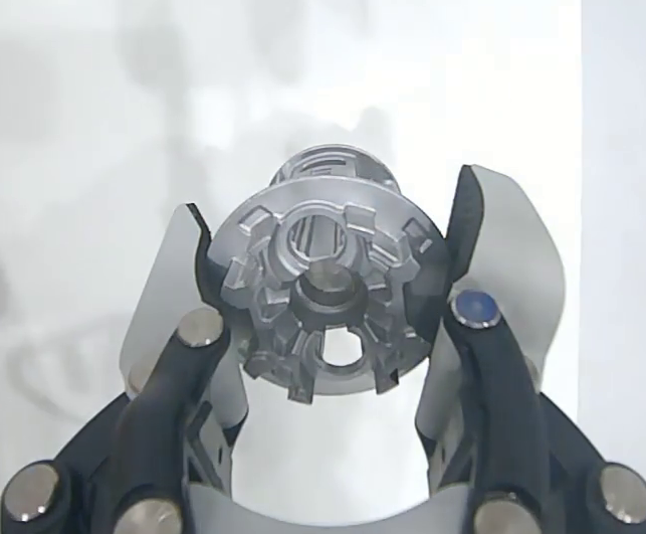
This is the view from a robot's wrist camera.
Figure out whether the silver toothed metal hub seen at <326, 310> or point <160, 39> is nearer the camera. Of point <160, 39> and the silver toothed metal hub seen at <326, 310>, the lower depth value goes to the silver toothed metal hub seen at <326, 310>.
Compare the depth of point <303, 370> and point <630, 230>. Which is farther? Given point <303, 370> and point <630, 230>, the farther one from the lens is point <630, 230>.
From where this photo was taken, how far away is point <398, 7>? Measured from the camera, point <398, 7> is 17.3 cm away.
